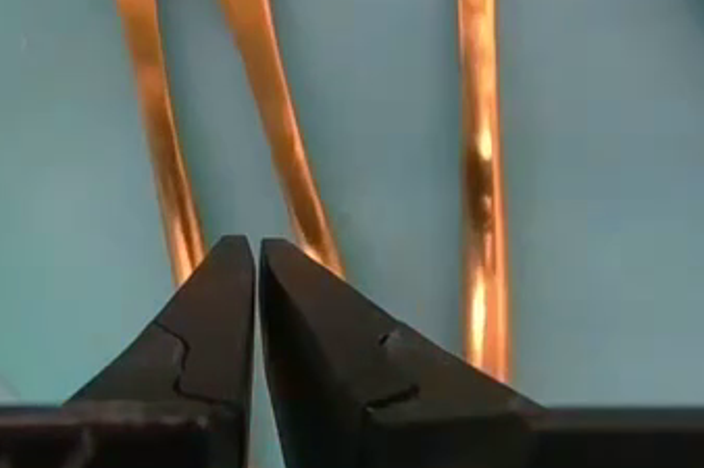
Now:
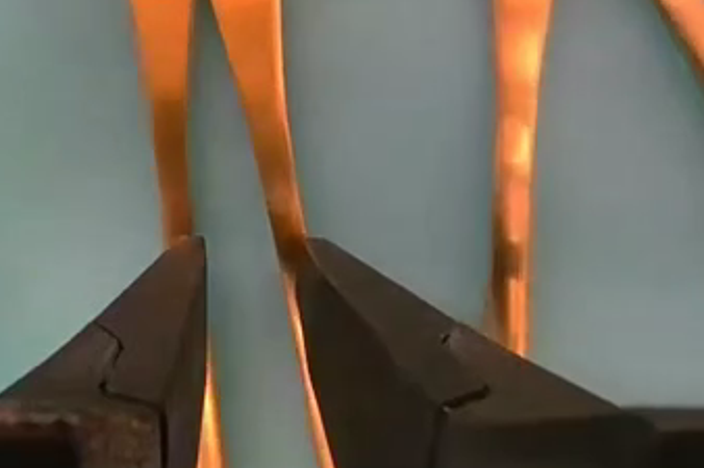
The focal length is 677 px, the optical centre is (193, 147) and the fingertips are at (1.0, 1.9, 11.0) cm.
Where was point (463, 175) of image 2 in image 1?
[432, 65]
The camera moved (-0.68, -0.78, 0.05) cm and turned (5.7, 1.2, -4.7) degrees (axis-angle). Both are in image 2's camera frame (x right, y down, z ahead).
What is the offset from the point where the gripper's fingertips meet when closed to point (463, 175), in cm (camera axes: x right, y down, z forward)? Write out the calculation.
In image 1: (432, 65)
Lens distortion: small
Corrected for the turn = (432, 65) rotated by (-5.7, -1.2, 4.7) degrees = (418, 152)
Disparity in x = 418 - 463 = -45 px
Pixels from centre = 418 - 193 = 225 px
Depth = (focal length * move right - pixels from centre * move ahead) / disparity = (677 * (-0.68) - 225 * 0.05) / (-45) = (-460.36 - 11.25) / (-45) = -471.61 / (-45) = 10.5 cm
Right of the camera = (x - centre x) * depth / focal length = (463 - 193) * 10.5 / 677 = 4.2 cm
Down from the camera = (y - centre y) * depth / focal length = (175 - 147) * 10.5 / 677 = 0.4 cm
From the fingertips = (right, down, depth) - fingertips = (4.2, 0.4, 10.5) - (1.0, 1.9, 11.0) = (3.2, -1.5, -0.5) cm
Is that point where the fingertips would close? maybe
